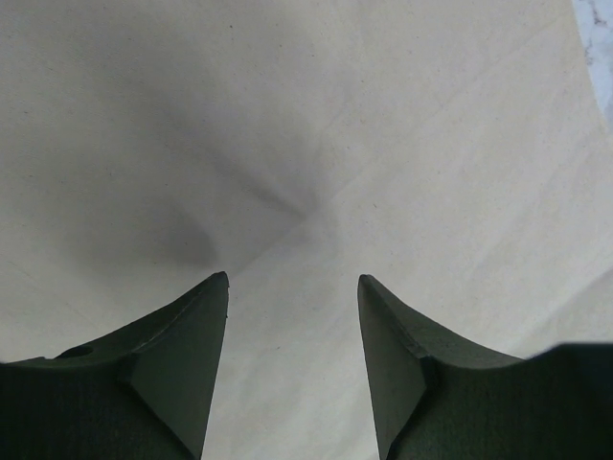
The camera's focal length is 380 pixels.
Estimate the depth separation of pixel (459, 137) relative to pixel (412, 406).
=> The range offset of pixel (459, 137) beyond pixel (412, 406) is 4.1 in.
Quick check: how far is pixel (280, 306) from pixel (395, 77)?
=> The Euclidean distance from pixel (280, 306) to pixel (395, 77) measures 4.5 in.
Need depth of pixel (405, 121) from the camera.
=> Pixel (405, 121) appears at a camera distance of 6.5 in.
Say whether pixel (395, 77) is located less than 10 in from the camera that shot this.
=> yes
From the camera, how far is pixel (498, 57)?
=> The camera's distance to pixel (498, 57) comes out to 6.6 in.
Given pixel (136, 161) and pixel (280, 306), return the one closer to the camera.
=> In this photo, of pixel (136, 161) and pixel (280, 306), the one closer to the camera is pixel (136, 161).
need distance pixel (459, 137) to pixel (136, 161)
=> The distance from pixel (459, 137) to pixel (136, 161) is 5.6 in.
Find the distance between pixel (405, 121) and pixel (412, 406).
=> From pixel (405, 121) to pixel (412, 406) it is 4.9 in.
